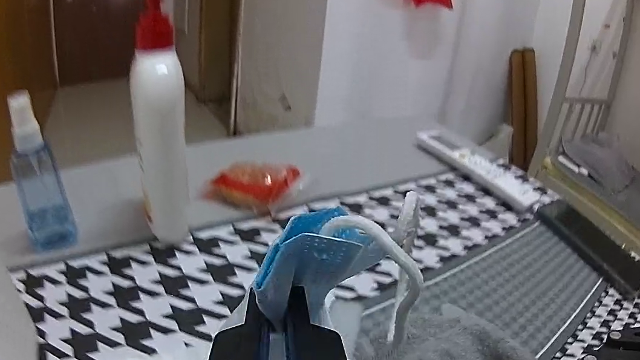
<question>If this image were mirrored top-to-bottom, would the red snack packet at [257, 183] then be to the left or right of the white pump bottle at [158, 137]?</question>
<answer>Right</answer>
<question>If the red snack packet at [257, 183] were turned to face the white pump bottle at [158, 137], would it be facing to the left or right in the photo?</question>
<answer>Left</answer>
